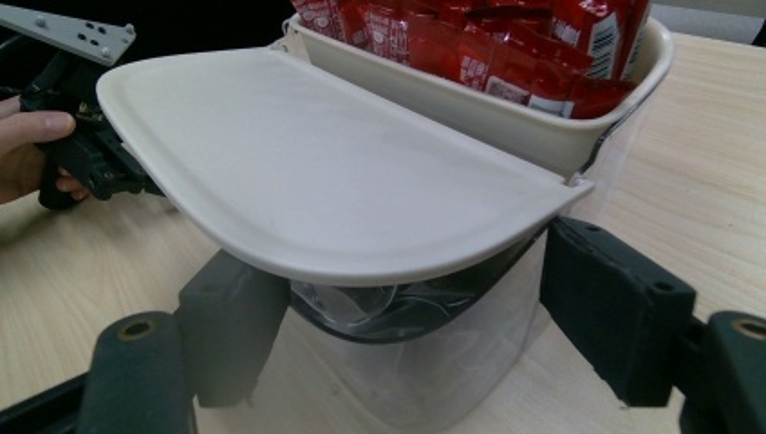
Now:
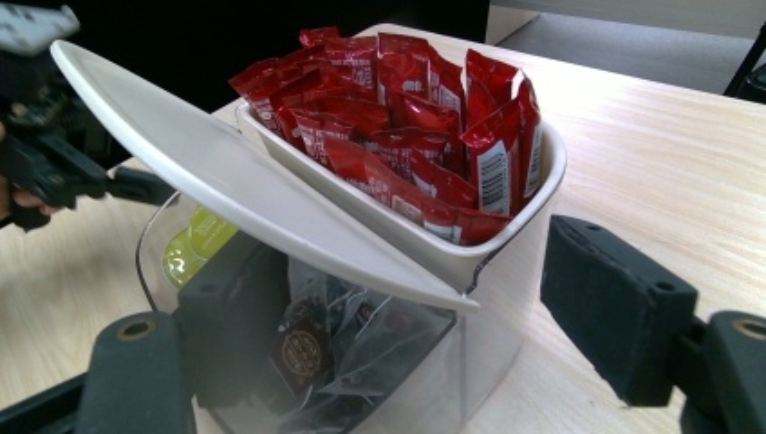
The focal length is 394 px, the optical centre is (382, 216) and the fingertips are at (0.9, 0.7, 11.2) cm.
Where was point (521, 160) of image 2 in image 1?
[624, 44]
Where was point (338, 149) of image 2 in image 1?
[421, 35]
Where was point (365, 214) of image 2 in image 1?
[452, 111]
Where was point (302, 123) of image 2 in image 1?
[375, 13]
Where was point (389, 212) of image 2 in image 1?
[485, 95]
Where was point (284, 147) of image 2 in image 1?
[351, 51]
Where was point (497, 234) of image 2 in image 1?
[616, 107]
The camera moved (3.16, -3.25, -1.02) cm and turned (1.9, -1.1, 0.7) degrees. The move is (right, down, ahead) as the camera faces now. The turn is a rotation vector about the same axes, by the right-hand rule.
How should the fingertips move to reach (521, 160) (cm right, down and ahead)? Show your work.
Match in image 1: (624, 44)
Lens distortion: small
With the camera's turn undone = (624, 44) rotated by (-1.9, 1.1, -0.7) degrees = (629, 54)
Parallax in x = 629 - 521 = 108 px
Pixels from centre = 629 - 382 = 247 px
Depth = (focal length * move right - pixels from centre * move ahead) / parallax = (394 * 3.16 - 247 * (-1.02)) / 108 = (1245.04 - (-251.94)) / 108 = 1496.98 / 108 = 13.9 cm
Right of the camera = (x - centre x) * depth / focal length = (521 - 382) * 13.9 / 394 = 4.9 cm
Down from the camera = (y - centre y) * depth / focal length = (160 - 216) * 13.9 / 394 = -2.0 cm
Offset = (right, down, depth) - fingertips = (4.9, -2.0, 13.9) - (0.9, 0.7, 11.2) = (4.0, -2.7, 2.7) cm
Between the fingers? no
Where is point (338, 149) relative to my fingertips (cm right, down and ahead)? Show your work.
Match in image 1: (421, 35)
Lens distortion: small
With the camera's turn undone = (421, 35) rotated by (-1.9, 1.1, -0.7) degrees = (426, 50)
Parallax in y = 50 - 149 = -99 px
Pixels from centre = 50 - 216 = -166 px
Depth = (focal length * move down - pixels from centre * move ahead) / parallax = (394 * (-3.25) - (-166) * (-1.02)) / (-99) = (-1280.5 - 169.32) / (-99) = -1449.82 / (-99) = 14.6 cm
Right of the camera = (x - centre x) * depth / focal length = (338 - 382) * 14.6 / 394 = -1.6 cm
Down from the camera = (y - centre y) * depth / focal length = (149 - 216) * 14.6 / 394 = -2.5 cm
Offset = (right, down, depth) - fingertips = (-1.6, -2.5, 14.6) - (0.9, 0.7, 11.2) = (-2.5, -3.2, 3.4) cm
Between the fingers? no
